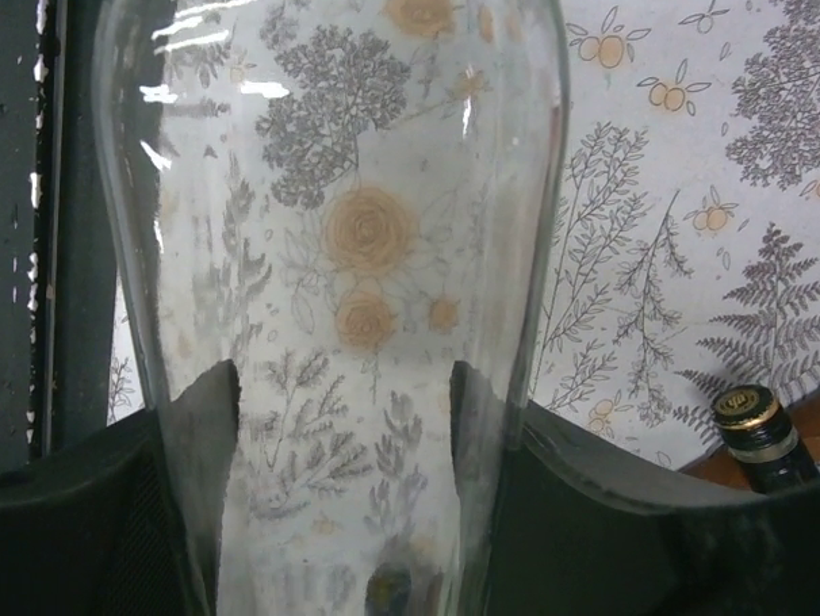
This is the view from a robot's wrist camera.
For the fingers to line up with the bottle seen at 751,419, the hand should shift eighteen centimetres right.
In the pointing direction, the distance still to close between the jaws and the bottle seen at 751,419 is four centimetres.
